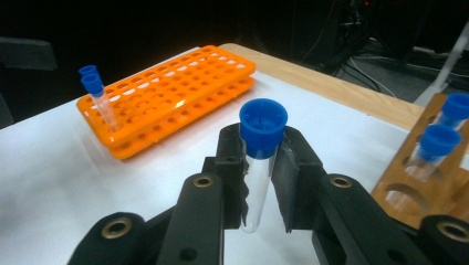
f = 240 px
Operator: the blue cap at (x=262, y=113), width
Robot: 1.2 cm
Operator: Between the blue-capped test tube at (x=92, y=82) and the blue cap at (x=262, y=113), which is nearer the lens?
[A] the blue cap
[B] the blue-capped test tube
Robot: A
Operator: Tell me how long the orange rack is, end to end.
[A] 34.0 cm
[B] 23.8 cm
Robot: B
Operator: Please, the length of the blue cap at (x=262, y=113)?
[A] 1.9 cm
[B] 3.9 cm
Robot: A
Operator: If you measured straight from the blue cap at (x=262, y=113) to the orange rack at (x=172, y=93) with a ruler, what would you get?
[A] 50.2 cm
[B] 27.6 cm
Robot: B
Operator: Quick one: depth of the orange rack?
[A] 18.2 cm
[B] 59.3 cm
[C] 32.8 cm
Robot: C
